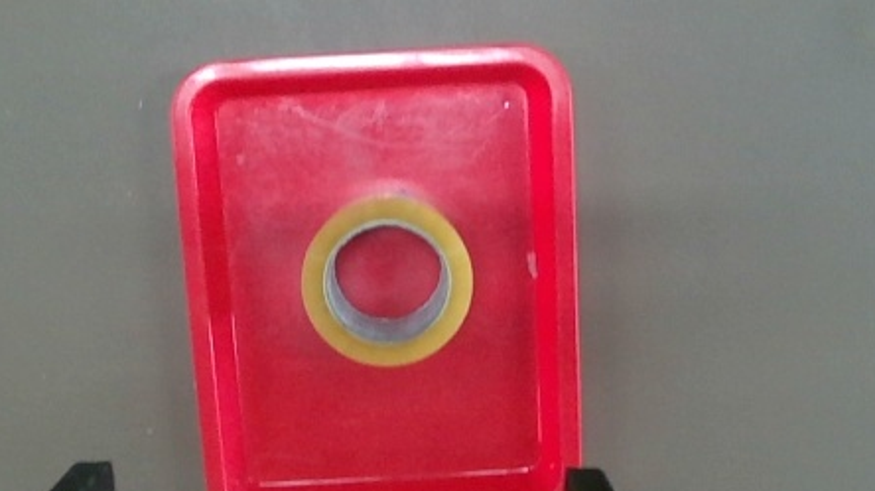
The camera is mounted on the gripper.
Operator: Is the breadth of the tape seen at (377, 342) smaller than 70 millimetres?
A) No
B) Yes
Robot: A
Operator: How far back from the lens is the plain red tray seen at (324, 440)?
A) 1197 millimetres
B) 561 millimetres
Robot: B
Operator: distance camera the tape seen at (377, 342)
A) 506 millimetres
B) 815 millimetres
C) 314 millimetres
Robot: A
